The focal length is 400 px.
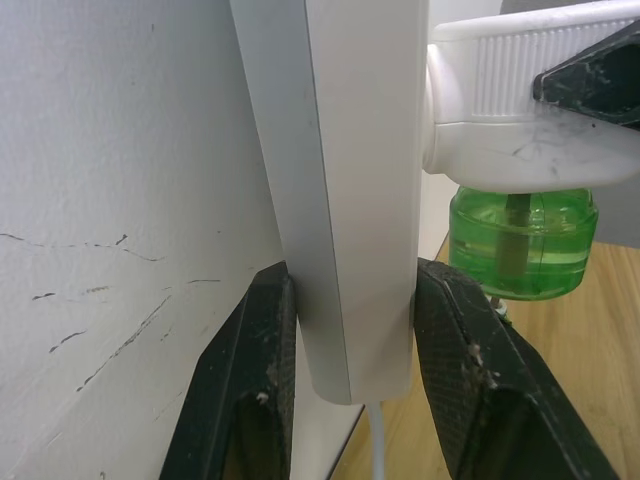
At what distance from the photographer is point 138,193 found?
0.095 meters

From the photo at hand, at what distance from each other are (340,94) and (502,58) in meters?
0.045

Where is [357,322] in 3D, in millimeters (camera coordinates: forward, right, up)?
(88, 8, -18)

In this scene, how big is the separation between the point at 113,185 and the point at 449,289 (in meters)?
0.076

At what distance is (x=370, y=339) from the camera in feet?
0.299

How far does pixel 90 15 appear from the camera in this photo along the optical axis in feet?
0.257

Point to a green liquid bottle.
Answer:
(519, 240)

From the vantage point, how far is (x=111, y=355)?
97 millimetres

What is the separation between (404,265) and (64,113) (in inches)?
2.93

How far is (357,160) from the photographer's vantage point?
0.070 metres

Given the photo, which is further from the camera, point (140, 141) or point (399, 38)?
point (140, 141)

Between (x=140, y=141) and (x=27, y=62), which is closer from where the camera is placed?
(x=27, y=62)

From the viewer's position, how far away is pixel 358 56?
62mm

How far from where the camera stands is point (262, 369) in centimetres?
6.3

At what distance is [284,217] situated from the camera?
78 mm

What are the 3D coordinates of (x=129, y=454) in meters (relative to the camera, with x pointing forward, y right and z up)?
(0.108, -0.052, -0.059)

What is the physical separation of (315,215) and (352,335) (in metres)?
0.031
